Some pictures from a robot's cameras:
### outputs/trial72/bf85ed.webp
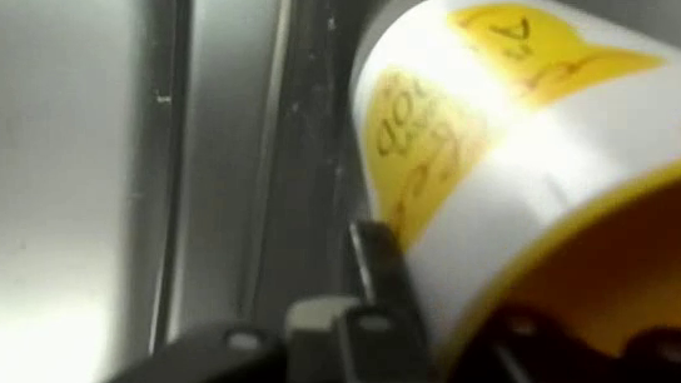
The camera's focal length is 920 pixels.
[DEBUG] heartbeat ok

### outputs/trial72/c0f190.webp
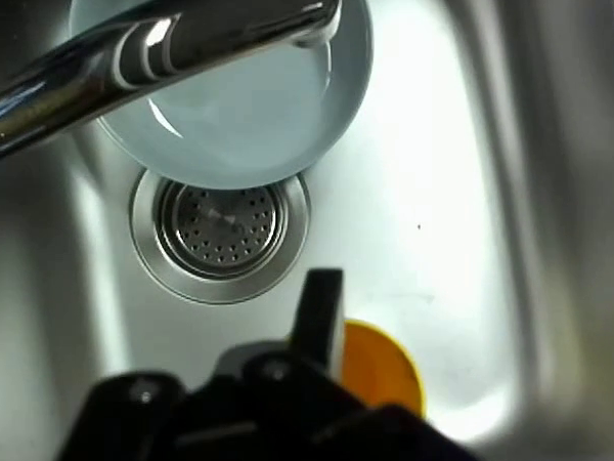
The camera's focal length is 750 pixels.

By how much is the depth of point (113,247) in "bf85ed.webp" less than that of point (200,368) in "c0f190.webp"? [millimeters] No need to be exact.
93 millimetres

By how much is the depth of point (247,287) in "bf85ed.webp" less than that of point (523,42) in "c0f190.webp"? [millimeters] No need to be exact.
226 millimetres

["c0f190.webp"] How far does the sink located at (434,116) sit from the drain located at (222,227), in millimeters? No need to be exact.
167 millimetres

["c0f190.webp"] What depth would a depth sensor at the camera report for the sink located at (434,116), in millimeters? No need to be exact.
525 millimetres

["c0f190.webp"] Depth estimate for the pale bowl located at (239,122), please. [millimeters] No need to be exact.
519 millimetres

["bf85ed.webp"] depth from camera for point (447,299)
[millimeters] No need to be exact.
145 millimetres

